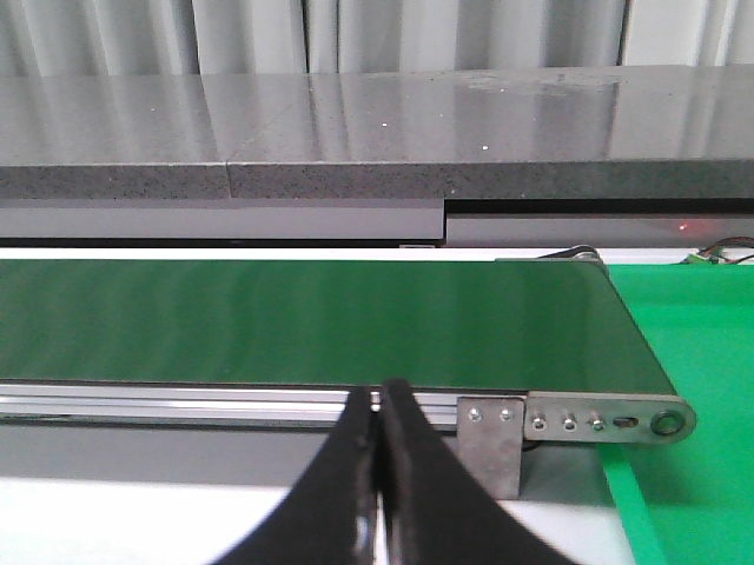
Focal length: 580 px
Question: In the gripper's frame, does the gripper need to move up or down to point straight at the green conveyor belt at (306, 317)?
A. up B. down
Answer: B

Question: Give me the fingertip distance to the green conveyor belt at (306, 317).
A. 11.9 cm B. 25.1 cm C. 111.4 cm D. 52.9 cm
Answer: B

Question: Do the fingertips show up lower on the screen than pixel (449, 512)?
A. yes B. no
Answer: B

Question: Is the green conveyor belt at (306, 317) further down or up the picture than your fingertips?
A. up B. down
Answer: A

